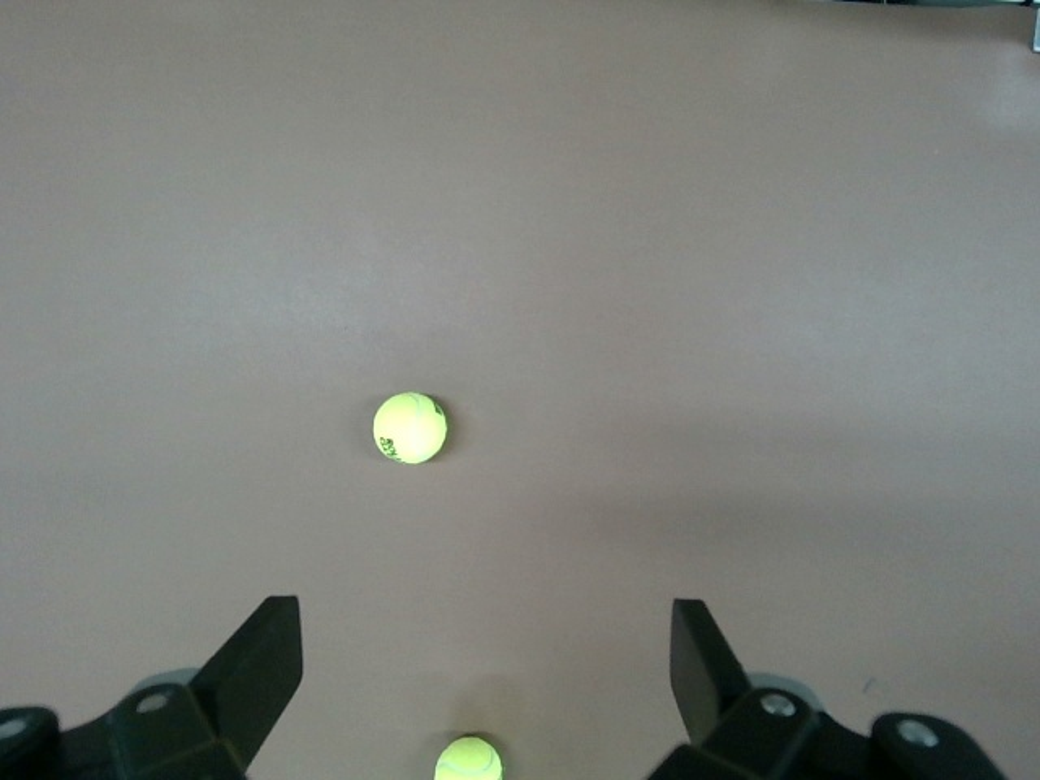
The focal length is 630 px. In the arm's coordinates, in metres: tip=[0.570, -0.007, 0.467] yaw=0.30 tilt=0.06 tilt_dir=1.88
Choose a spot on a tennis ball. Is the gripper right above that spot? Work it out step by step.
Tennis ball: pixel (410, 429)
Where the gripper would land: (516, 445)
Offset right in the picture ≈ -0.096 m
Offset up in the picture ≈ 0.022 m
Picture right, in the arm's axes = (cos(yaw), sin(yaw)) = (cos(0.30), sin(0.30)) = (0.955, 0.296)
Picture up, in the arm's axes = (-sin(yaw), cos(yaw)) = (-0.296, 0.955)
Move = offset right * picture right + offset up * picture up = -0.096 * (0.955, 0.296) + 0.022 * (-0.296, 0.955) = (-0.098, -0.007) m
Target = tip + move = (0.570, -0.007) + (-0.098, -0.007) = (0.472, -0.014) m
Distance to move = sqrt((-0.098)^2 + (-0.007)^2) = 0.098 m
Lined up (within 0.02 m)? 0.098 >= 0.02, so no
